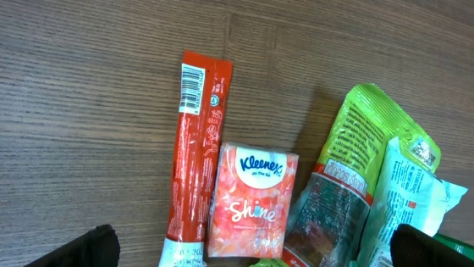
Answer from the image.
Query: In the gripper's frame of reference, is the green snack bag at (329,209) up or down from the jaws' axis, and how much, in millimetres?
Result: down by 64
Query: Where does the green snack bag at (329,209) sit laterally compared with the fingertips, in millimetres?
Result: right by 56
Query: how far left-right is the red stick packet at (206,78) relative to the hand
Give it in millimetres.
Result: left by 34
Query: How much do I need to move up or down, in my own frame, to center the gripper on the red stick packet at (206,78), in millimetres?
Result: up by 29
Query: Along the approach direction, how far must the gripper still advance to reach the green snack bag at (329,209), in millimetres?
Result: 93
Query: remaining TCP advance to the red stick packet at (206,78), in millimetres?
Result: 115
